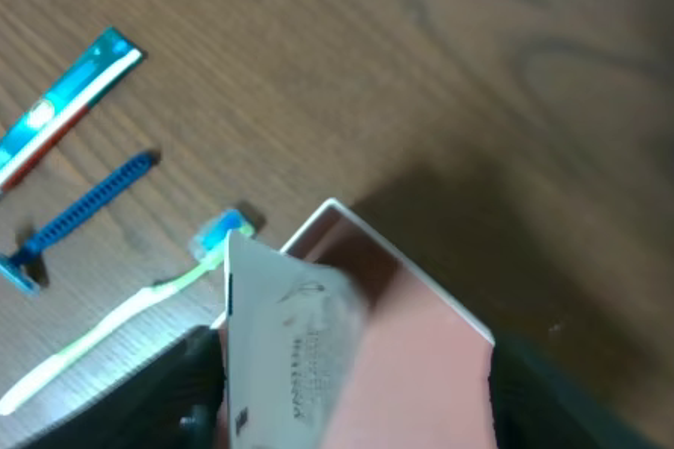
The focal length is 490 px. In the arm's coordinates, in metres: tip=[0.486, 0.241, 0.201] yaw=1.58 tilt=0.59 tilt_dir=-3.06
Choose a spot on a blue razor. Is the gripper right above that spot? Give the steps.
Blue razor: at (9, 264)
Going straight down, the gripper lands at: (366, 301)
Gap right in the image ≈ -0.216 m
Gap up in the image ≈ 0.020 m
Image right, in the arm's axes = (cos(yaw), sin(yaw)) = (cos(1.58), sin(1.58)) = (-0.009, 1.000)
Image up, in the arm's axes = (-sin(yaw), cos(yaw)) = (-1.000, -0.009)
Move = gap right * image right + gap up * image up = -0.216 * (-0.009, 1.000) + 0.020 * (-1.000, -0.009) = (-0.018, -0.216) m
Target = tip + move = (0.486, 0.241) + (-0.018, -0.216) = (0.468, 0.025) m
Distance to move = sqrt((-0.018)^2 + (-0.216)^2) = 0.217 m
Lined up (within 0.02 m)? 0.217 >= 0.02, so no
